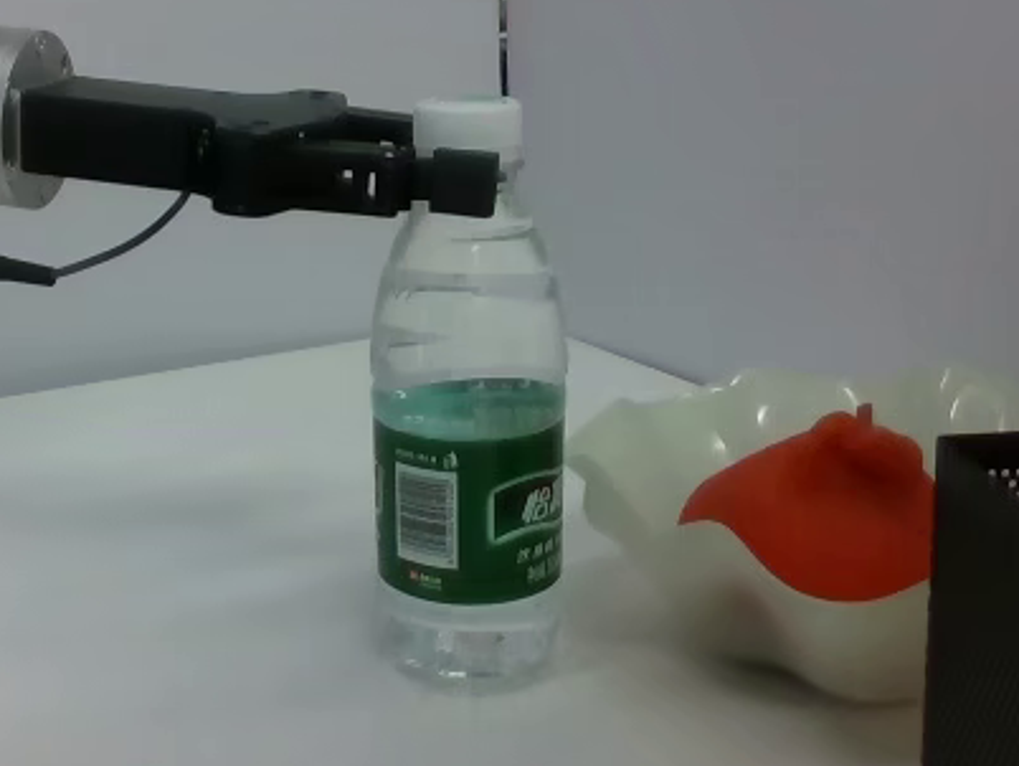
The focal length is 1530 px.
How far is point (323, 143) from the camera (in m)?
0.460
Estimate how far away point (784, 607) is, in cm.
43.1
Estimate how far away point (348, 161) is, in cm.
45.0
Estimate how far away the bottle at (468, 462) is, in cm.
47.0
